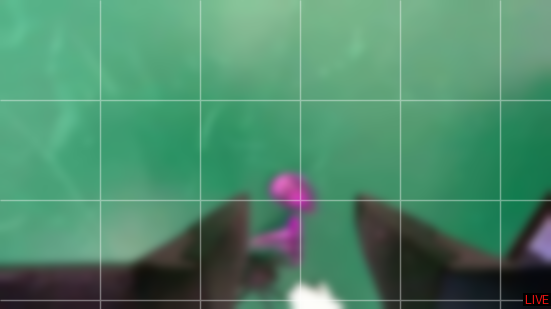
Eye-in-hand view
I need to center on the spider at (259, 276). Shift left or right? Left.
